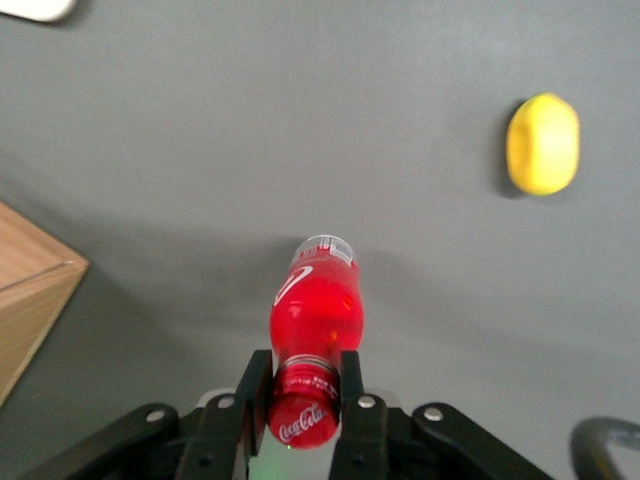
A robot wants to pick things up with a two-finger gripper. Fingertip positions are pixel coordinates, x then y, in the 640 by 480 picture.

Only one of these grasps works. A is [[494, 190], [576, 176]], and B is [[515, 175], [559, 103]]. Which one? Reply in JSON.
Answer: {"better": "A", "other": "slips"}

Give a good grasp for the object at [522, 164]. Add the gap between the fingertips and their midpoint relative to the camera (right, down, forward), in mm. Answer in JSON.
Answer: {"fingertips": [[490, 136], [584, 153]], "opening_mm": 87, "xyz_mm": [188, -84, 338]}

